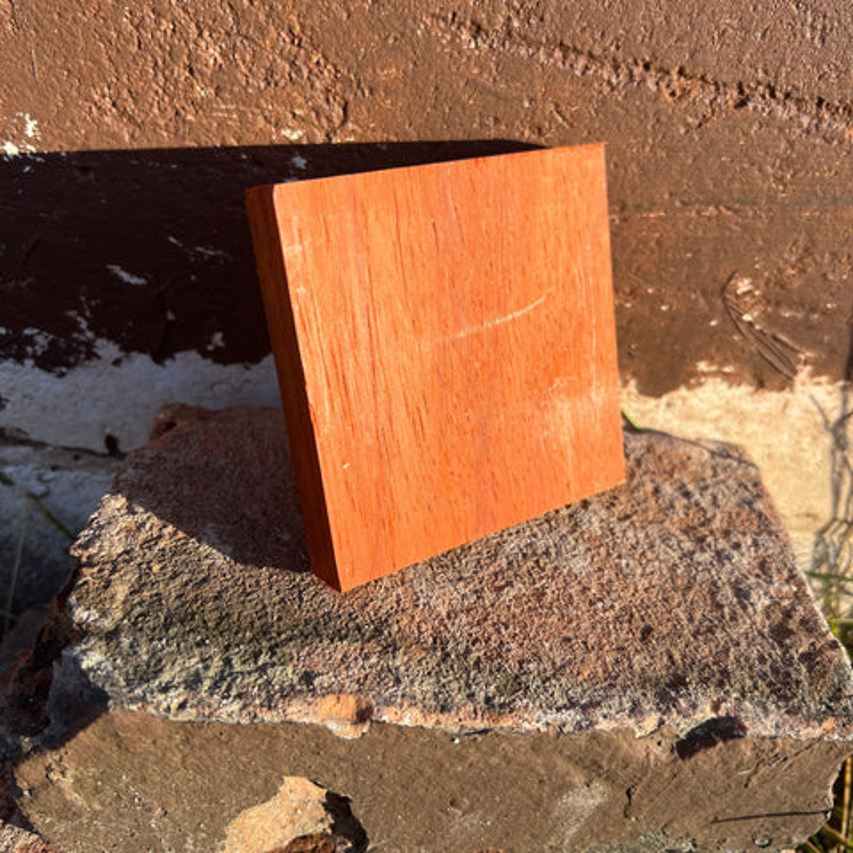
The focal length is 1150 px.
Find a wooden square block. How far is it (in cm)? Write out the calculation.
Position in the image: (439, 349)
Edge pixels: (393, 569), (482, 160)
Span in pixels = √((482 - 393)² + (569 - 160)²) = 419 px
True span ≈ 10.3 cm
Distance = focal length × true span / span in pixels = 1150 × 10.3 / 419 = 28.3 cm
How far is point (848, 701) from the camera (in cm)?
27.6
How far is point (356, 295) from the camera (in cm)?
26.9
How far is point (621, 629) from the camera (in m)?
0.285
